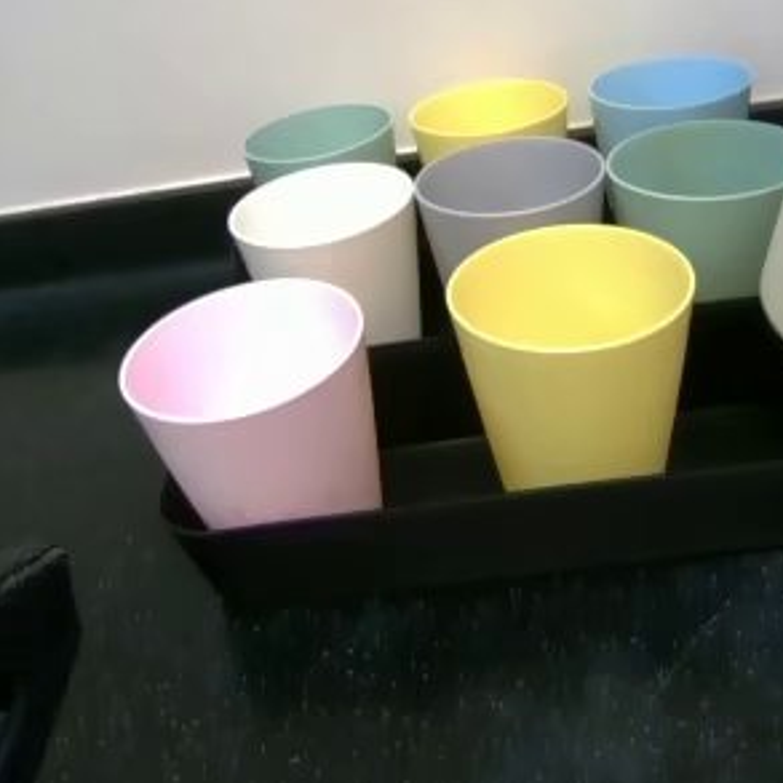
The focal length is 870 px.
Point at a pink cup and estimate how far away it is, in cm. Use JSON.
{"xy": [241, 370], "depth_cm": 31.3}
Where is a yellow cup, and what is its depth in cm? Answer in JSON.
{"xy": [570, 292], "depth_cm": 32.1}
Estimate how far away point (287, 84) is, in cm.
52.8
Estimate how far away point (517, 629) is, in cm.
28.8
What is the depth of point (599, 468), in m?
0.291
